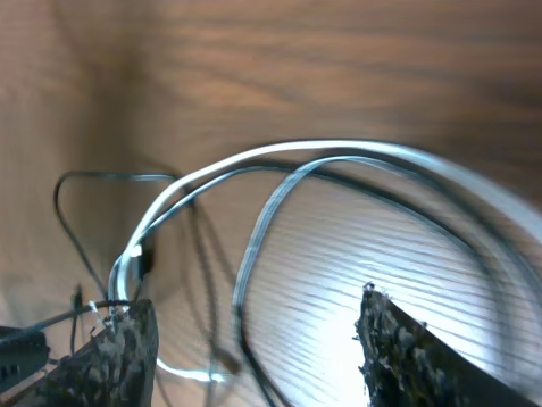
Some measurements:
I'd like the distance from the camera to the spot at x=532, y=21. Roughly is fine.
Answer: Close to 5 inches.
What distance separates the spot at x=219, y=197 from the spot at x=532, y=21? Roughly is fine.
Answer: Around 6 inches, point to point.
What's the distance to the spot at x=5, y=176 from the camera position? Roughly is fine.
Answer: About 15 inches.
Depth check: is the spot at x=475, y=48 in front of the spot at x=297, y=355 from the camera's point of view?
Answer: yes
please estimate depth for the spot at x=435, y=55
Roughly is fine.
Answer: Estimated at 6 inches.
